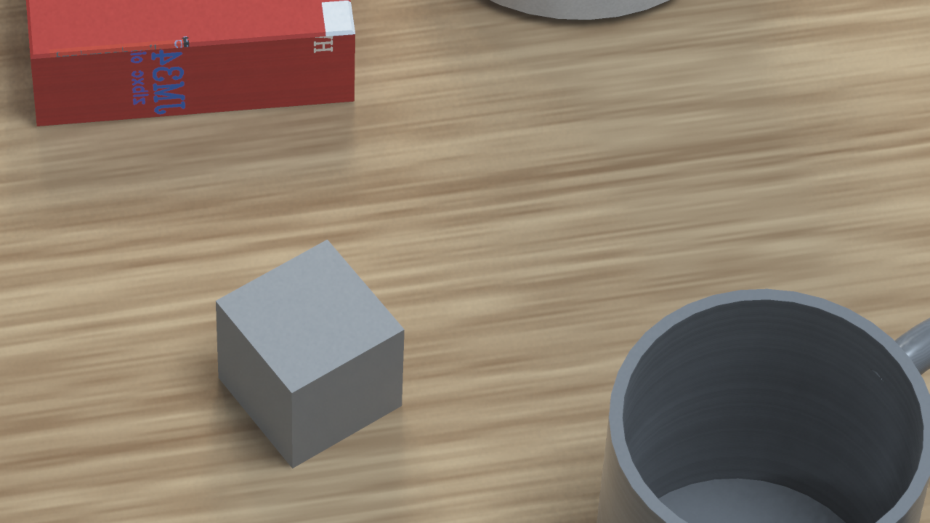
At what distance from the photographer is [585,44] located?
3.312 ft

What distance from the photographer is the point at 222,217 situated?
0.972 m

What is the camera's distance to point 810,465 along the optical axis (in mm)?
912

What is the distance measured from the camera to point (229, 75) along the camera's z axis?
98.0 centimetres

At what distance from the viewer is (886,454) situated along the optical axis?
0.881 meters

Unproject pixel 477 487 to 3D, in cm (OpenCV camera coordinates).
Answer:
(0.3, 5.5, 92.6)

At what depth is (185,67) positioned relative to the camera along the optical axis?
975mm

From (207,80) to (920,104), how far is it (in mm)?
187

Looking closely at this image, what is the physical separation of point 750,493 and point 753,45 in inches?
5.69

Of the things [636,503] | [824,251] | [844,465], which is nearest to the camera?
[636,503]

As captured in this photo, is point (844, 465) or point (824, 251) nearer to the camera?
point (844, 465)

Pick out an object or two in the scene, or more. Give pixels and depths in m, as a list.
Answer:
- cube [309, 353]: 0.908 m

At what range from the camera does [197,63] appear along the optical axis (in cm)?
97.4

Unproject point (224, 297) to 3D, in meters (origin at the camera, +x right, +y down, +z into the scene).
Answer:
(-0.058, 0.009, 0.917)

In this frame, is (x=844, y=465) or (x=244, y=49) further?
(x=244, y=49)

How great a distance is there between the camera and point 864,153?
991mm

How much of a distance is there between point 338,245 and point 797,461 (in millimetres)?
135

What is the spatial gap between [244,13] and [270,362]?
0.366ft
